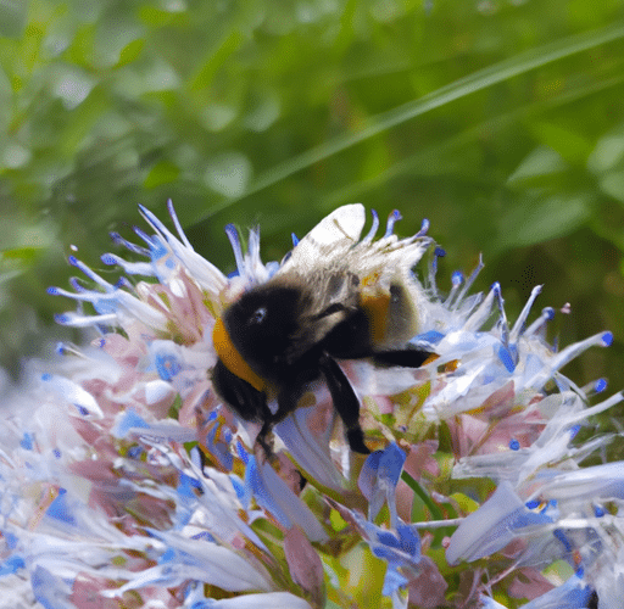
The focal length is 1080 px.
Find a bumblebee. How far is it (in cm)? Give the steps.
Location: (322, 322)
Edges: (232, 407), (422, 236)
Span in the image = √((422 − 232)² + (407 − 236)²) = 256 px
Physical span ≈ 1.9 cm
Depth = focal length × physical span ÷ span in the image = 1080 × 1.9 ÷ 256 = 8.0 cm
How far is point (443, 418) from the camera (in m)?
0.08
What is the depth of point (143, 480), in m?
0.08
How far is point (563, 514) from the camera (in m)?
0.08
